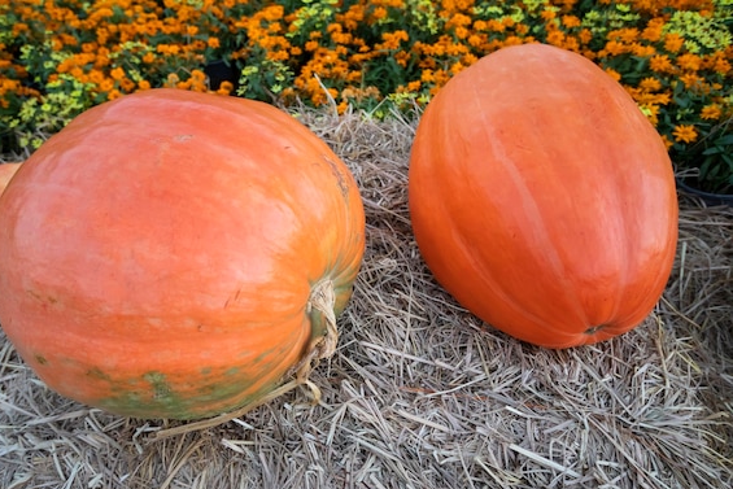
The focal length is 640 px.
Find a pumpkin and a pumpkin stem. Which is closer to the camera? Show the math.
Pumpkin: at (175, 253), depth ~ 74.8 cm
Pumpkin stem: at (299, 371), depth ~ 92.1 cm
Depths: 74.8 < 92.1
Answer: pumpkin
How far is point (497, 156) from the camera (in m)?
0.906
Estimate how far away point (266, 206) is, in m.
0.786
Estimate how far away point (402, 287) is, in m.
1.117
